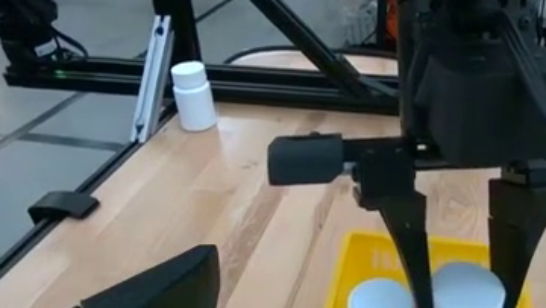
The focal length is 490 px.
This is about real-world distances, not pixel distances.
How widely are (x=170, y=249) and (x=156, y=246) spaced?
0.041 feet

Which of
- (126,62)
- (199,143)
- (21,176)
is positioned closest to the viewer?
(199,143)

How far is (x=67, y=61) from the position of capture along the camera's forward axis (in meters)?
0.740

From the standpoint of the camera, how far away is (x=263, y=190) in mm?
469

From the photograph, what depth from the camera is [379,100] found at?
56.4cm

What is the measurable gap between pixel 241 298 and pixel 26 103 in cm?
267.6

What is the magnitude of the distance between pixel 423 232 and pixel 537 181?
0.056 m

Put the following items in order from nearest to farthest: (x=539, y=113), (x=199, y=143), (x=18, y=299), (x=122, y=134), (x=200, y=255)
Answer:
(x=200, y=255) → (x=539, y=113) → (x=18, y=299) → (x=199, y=143) → (x=122, y=134)

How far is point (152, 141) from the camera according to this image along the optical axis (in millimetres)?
569

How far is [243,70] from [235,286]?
36.3 centimetres

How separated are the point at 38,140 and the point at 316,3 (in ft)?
6.927

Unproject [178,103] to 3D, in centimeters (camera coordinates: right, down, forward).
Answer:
(-10.4, -5.5, 57.6)

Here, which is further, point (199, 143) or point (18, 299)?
point (199, 143)

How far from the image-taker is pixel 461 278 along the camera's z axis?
0.748 feet

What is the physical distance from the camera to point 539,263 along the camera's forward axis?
34.8 cm

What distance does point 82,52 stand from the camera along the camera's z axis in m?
0.759

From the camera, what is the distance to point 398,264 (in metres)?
0.311

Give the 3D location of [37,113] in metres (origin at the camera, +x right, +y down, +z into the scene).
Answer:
(-1.150, -0.197, 2.611)

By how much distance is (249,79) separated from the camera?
657 millimetres

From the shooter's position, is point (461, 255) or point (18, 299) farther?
point (18, 299)

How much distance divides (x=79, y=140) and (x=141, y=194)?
196.5 centimetres

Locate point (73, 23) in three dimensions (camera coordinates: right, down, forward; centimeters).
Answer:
(-133.8, -88.3, 360.1)

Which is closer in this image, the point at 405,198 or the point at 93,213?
the point at 405,198
